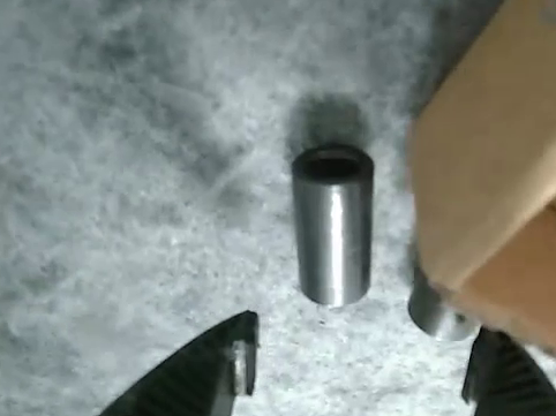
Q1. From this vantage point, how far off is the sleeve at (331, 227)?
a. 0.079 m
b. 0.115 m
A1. b

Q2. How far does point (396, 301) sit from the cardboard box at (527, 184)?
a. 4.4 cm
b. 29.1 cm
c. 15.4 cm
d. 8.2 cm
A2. d

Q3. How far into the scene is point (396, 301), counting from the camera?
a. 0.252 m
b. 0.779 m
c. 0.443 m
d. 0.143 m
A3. d

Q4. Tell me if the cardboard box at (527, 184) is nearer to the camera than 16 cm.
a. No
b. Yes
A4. b

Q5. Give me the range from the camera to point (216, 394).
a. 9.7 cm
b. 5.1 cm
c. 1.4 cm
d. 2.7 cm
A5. a

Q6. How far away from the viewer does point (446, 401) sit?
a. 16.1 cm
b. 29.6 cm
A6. a

